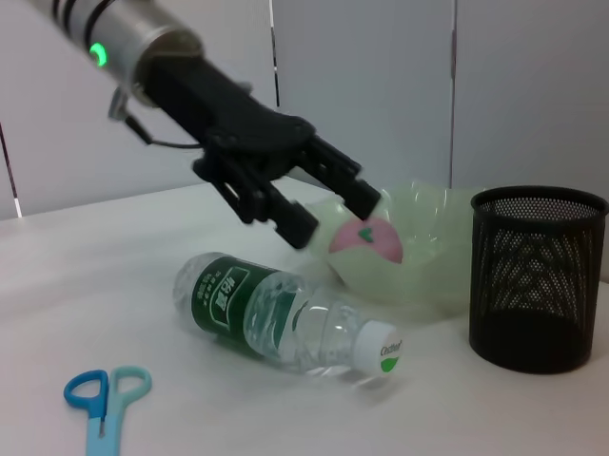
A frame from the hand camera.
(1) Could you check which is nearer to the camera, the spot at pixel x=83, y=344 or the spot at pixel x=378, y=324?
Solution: spot at pixel x=378, y=324
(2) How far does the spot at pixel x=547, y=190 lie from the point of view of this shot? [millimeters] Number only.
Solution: 403
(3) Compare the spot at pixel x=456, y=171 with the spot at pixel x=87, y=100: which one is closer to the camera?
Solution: spot at pixel x=456, y=171
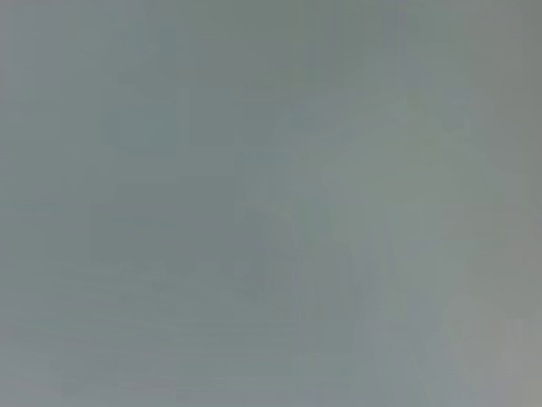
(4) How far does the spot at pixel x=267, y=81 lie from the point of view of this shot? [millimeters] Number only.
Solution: 233
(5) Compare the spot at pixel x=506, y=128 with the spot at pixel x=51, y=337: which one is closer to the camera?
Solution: spot at pixel x=51, y=337
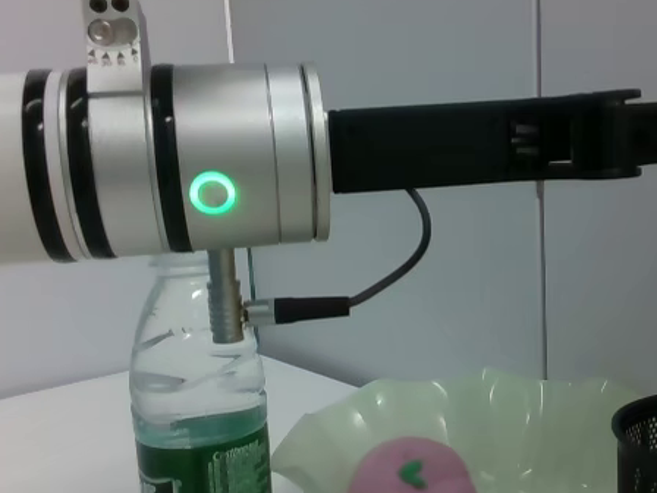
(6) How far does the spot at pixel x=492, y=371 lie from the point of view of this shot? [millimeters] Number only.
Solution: 534
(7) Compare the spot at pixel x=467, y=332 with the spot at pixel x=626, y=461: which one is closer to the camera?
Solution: spot at pixel x=626, y=461
